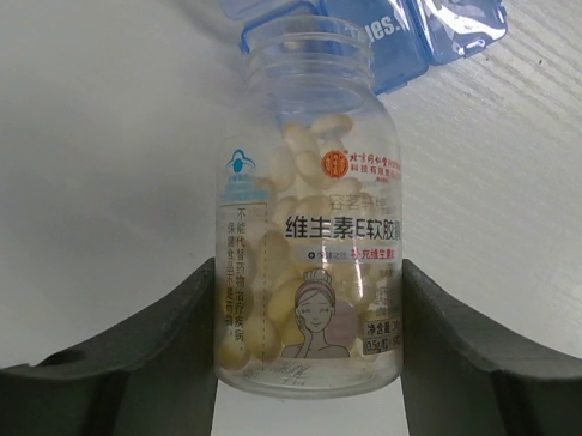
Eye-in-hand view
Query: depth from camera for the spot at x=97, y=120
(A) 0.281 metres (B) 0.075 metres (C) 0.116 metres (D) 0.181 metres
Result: (D)
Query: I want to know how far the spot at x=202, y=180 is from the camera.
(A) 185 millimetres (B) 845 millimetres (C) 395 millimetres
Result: (A)
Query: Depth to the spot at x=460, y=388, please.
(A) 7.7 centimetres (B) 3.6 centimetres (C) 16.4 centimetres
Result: (A)
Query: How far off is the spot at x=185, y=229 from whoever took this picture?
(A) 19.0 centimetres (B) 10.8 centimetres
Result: (A)
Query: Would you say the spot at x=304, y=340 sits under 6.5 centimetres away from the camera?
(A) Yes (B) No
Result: (B)
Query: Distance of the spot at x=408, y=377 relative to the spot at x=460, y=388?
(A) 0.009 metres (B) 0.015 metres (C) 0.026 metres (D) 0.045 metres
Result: (D)
